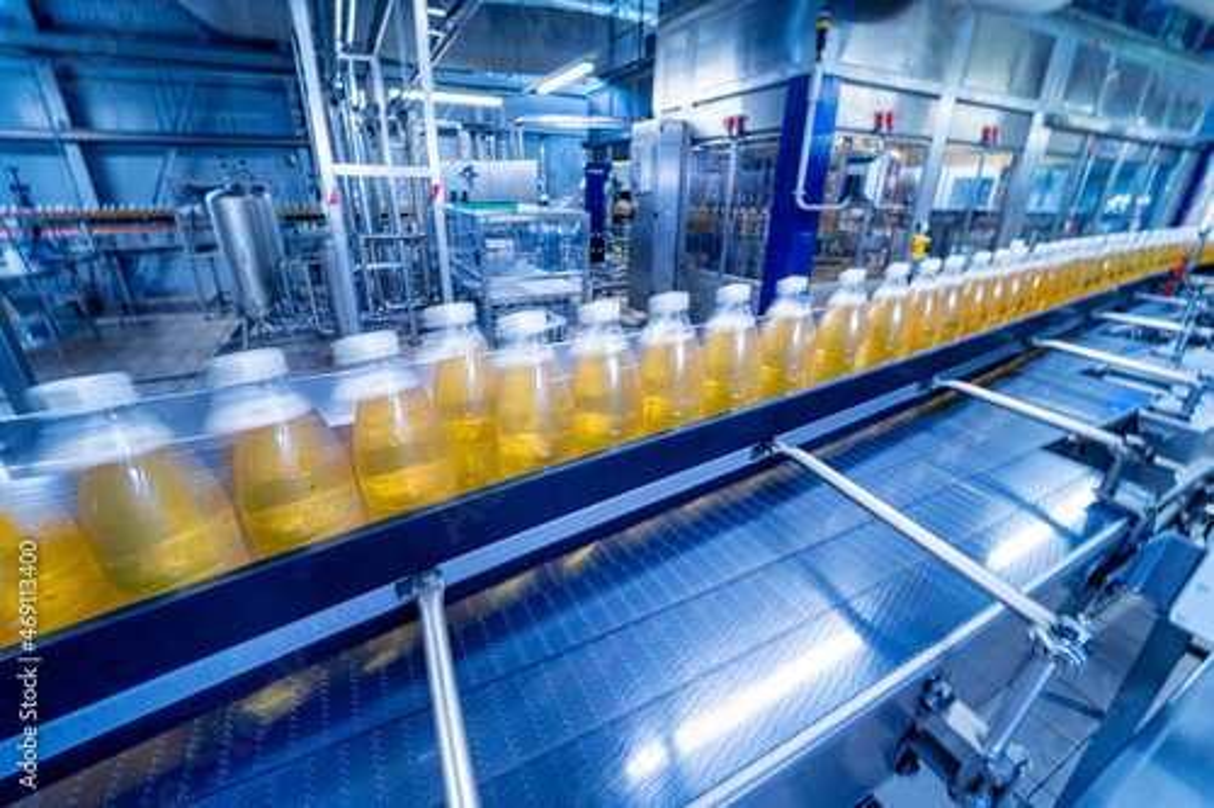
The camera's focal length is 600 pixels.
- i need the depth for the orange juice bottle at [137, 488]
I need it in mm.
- It's roughly 339 mm from the lens.
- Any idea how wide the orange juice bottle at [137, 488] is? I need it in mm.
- My estimate is 75 mm.
